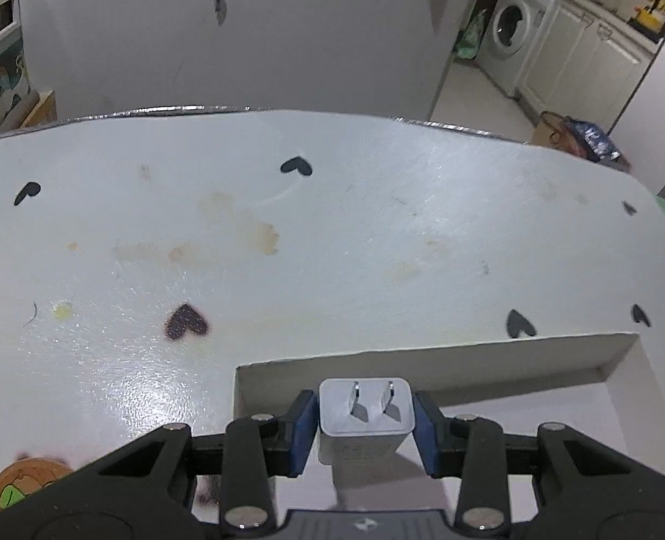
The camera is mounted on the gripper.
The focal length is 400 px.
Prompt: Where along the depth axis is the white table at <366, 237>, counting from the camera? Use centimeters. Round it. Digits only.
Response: 30

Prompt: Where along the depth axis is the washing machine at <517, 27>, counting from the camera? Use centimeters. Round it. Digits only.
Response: 208

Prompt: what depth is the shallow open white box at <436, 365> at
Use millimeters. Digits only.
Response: 203

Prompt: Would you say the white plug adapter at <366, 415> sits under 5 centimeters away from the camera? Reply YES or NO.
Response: NO

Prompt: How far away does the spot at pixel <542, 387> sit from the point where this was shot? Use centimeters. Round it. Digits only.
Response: 24

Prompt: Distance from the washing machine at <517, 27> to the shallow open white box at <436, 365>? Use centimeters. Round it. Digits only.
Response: 274

